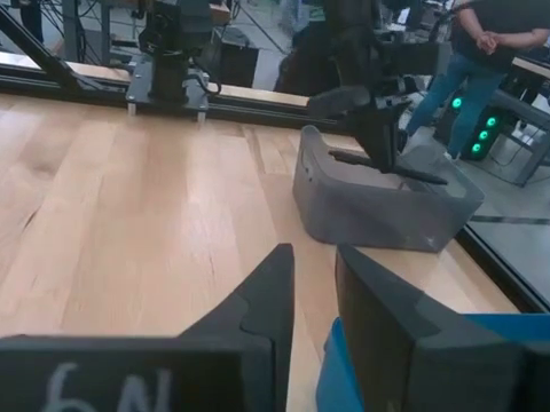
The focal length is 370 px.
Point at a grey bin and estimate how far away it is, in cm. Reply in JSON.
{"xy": [366, 207], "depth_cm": 38.4}
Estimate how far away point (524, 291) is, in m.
0.384
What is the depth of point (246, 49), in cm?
259.7
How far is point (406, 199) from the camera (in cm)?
38.2
